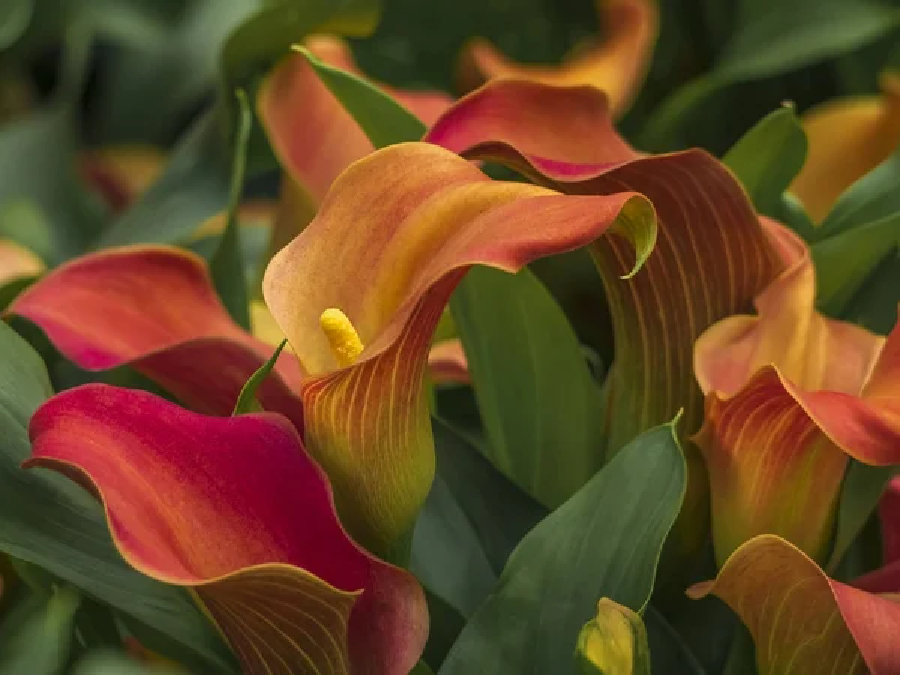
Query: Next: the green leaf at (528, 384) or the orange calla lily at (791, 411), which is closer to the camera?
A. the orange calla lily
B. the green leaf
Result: A
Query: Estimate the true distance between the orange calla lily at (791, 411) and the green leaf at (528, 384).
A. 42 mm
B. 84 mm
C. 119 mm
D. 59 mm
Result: B
